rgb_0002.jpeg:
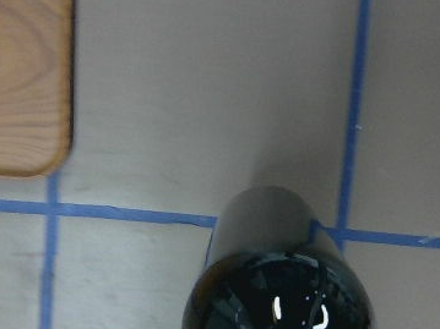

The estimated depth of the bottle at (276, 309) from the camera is 18.9 centimeters.
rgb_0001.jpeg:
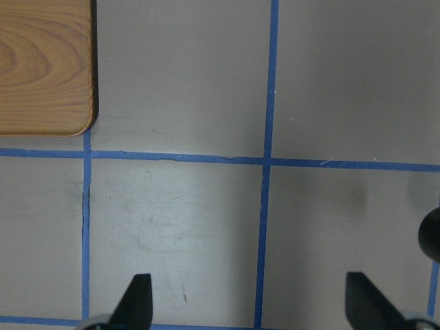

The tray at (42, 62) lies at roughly 41.5 centimeters from the camera.
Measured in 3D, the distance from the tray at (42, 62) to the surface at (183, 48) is 18.6 centimeters.
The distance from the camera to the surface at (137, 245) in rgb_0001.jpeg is 43.6 centimeters.
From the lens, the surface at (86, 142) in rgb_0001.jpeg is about 42.5 centimeters away.
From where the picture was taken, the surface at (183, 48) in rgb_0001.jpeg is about 41.5 centimeters away.
